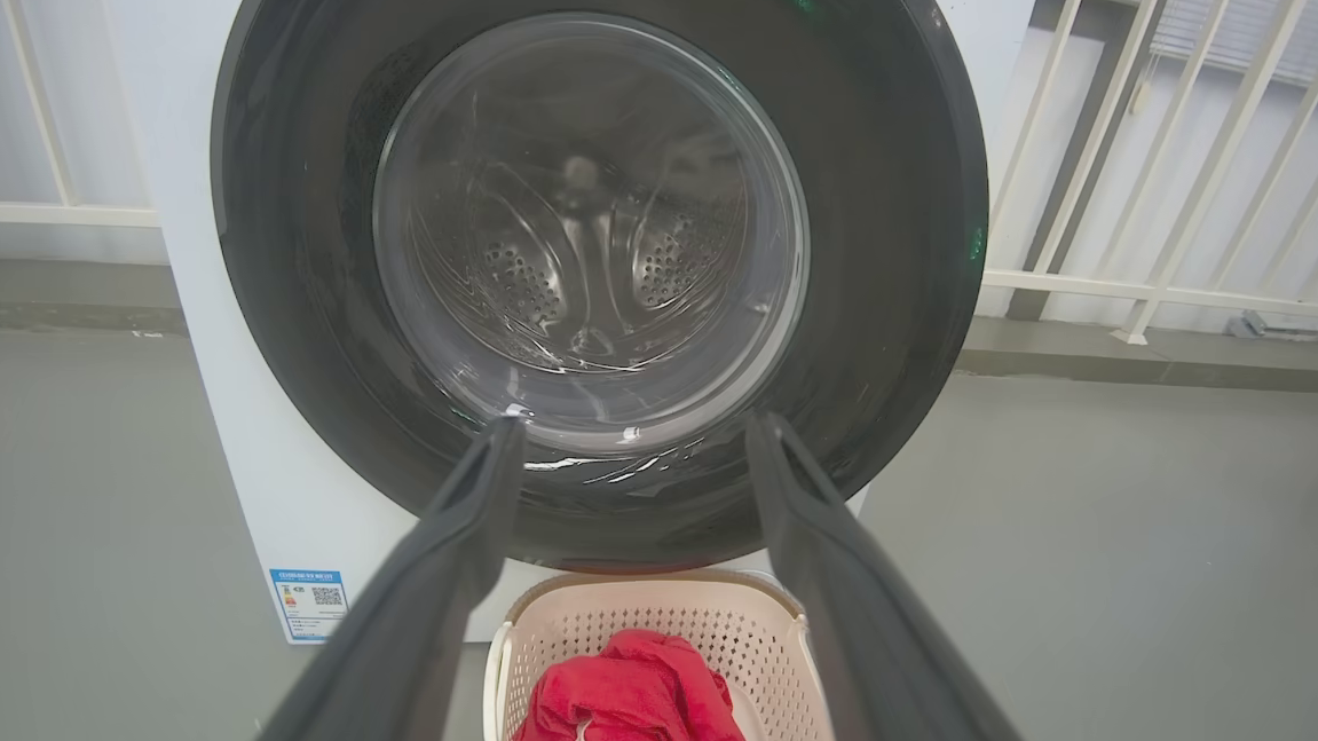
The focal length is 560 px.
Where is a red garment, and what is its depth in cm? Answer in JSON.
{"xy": [653, 702], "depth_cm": 47.7}
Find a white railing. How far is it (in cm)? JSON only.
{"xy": [1167, 292], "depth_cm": 155.8}
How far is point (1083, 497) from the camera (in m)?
1.041
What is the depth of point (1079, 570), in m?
0.867
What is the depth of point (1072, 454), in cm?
118.2
